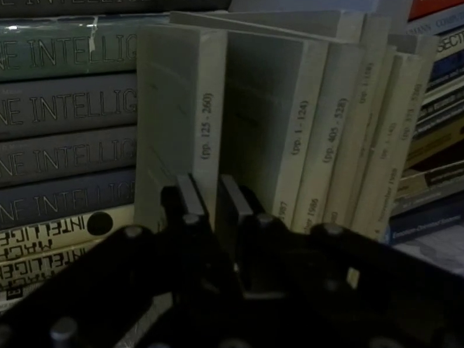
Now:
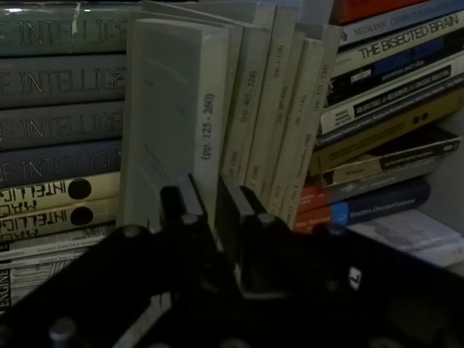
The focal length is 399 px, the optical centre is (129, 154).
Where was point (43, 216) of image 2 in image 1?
[60, 256]
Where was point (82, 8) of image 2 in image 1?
[99, 22]
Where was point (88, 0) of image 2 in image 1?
[106, 13]
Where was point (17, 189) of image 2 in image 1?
[30, 227]
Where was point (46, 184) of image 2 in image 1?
[63, 221]
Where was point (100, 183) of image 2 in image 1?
[122, 216]
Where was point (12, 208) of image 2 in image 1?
[25, 249]
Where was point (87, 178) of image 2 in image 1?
[108, 212]
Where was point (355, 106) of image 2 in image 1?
hidden
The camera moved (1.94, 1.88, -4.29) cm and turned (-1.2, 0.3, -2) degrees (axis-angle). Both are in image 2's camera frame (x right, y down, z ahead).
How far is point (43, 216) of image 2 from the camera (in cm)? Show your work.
In image 1: (60, 256)
Lens distortion: small
Without the rotation = (60, 256) rotated by (1.2, -0.3, 2) degrees = (55, 245)
Disparity in y = 245 − 216 = 29 px
Pixels from centre = 245 − 154 = 91 px
Depth = (focal length × move down − pixels from centre × move ahead) / disparity = (399 × 1.88 − 91 × (-4.29)) / 29 = (750.12 − (-390.39)) / 29 = 1140.51 / 29 = 39.3 cm
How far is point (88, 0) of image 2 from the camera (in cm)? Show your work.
In image 1: (106, 13)
Lens distortion: small
Without the rotation = (106, 13) rotated by (1.2, -0.3, 2) degrees = (109, 3)
Disparity in x = 109 − 88 = 21 px
Pixels from centre = 109 − 129 = -20 px
Depth = (focal length × move right − pixels from centre × move ahead) / disparity = (399 × 1.94 − (-20) × (-4.29)) / 21 = (774.06 − 85.8) / 21 = 688.26 / 21 = 32.8 cm
